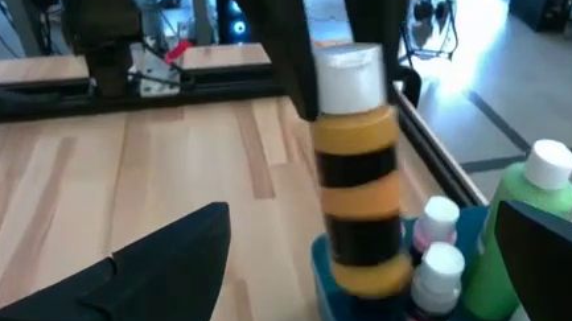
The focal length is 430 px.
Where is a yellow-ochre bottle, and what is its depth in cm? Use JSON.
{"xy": [354, 128], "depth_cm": 14.9}
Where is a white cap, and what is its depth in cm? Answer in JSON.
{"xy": [349, 62], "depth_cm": 14.5}
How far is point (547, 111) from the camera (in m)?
2.265
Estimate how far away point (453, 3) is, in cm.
249.8
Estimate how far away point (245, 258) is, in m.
0.397
